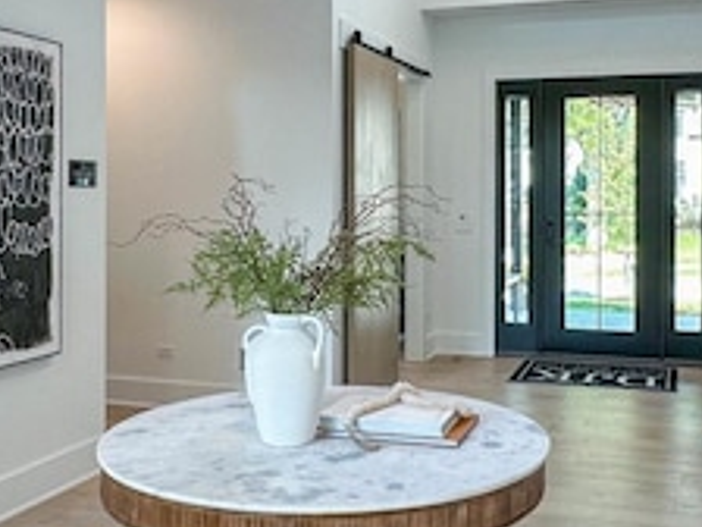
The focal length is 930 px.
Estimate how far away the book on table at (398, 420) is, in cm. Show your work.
Edges: (335, 418), (476, 425)
Actual size ≈ 33.8 cm
Apparent size = sqrt((476 - 335)^2 + (425 - 418)^2) = 141 px
Distance = focal length * actual size / apparent size = 930 * 33.8 / 141 = 222.9 cm
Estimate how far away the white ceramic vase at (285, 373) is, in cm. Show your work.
Edges: (285, 314), (285, 447)
Actual size ≈ 30.9 cm
Apparent size = 447 - 314 = 133 px
Distance = focal length * actual size / apparent size = 930 * 30.9 / 133 = 216.1 cm
